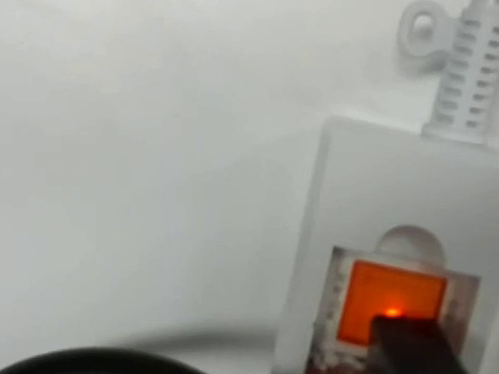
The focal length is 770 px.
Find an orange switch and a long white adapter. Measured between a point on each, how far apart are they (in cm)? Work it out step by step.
Orange switch: at (394, 293), depth ≈ 17.5 cm
Long white adapter: at (422, 198), depth ≈ 16.7 cm
Difference in the image plane ≈ 2.1 cm
Depth difference = 17.5 − 16.7 = 0.8 cm
Straight-line distance = √(difference in the image plane² + depth difference²) = √(2.1² + 0.8²) = 2.2 cm
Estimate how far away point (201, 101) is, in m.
0.207
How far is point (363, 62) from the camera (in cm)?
20.0
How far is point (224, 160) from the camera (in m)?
0.210
